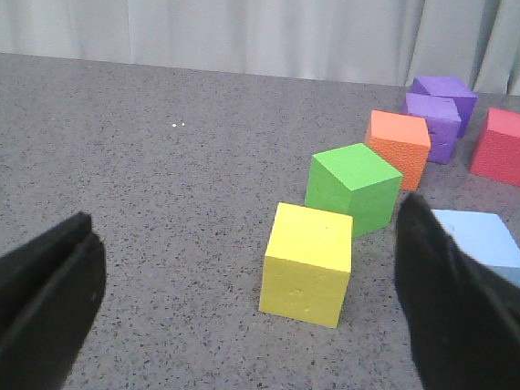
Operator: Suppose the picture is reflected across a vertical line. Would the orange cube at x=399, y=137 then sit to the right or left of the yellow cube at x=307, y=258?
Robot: left
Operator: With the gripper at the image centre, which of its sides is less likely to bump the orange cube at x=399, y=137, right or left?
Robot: left
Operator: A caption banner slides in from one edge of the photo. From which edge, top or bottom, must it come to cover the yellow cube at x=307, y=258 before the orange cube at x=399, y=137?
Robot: bottom
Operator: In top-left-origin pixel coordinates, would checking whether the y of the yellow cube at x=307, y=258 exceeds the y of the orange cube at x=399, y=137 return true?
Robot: yes
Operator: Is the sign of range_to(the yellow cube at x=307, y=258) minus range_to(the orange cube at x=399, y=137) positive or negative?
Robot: negative
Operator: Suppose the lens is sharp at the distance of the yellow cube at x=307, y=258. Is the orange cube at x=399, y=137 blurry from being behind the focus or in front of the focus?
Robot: behind the focus
